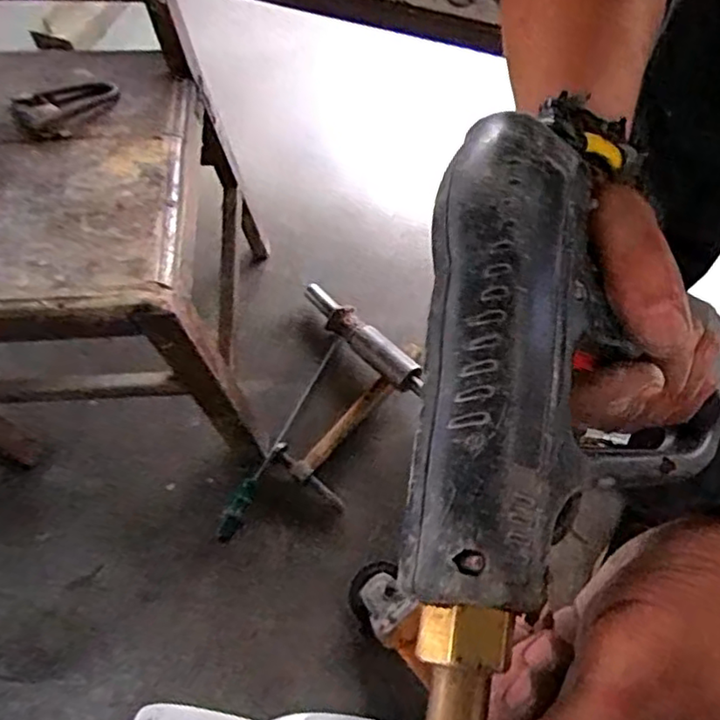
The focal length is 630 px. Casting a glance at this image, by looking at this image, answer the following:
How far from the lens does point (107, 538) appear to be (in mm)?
1009

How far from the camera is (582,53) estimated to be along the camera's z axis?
1.039 feet

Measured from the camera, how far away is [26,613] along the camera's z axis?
3.267ft

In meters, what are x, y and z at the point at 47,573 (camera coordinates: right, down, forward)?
(-0.450, 0.315, 1.011)

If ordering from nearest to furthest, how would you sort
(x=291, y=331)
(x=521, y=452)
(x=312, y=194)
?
(x=521, y=452)
(x=291, y=331)
(x=312, y=194)

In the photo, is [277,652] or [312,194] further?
[312,194]

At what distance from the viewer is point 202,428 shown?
1.102 m

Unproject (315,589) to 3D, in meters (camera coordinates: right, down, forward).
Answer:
(-0.060, 0.339, 0.950)

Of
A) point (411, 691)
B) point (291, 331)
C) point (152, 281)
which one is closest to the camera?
point (152, 281)

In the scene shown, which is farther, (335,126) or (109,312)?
(335,126)

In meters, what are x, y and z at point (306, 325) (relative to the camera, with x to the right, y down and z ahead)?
(-0.092, -0.065, 1.197)

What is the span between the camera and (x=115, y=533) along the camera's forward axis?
1012 millimetres

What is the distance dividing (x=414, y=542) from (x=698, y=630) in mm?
85

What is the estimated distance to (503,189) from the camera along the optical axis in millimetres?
201

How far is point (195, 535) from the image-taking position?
101.8 centimetres

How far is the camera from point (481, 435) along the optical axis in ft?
0.585

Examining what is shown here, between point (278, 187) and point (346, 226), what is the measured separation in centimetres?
15.2

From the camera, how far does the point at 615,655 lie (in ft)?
0.554

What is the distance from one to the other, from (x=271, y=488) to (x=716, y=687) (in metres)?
0.887

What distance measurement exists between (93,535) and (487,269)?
3.151 ft

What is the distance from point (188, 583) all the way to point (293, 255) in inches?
23.94

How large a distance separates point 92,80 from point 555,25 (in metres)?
0.684

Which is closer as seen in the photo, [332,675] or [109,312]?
[109,312]
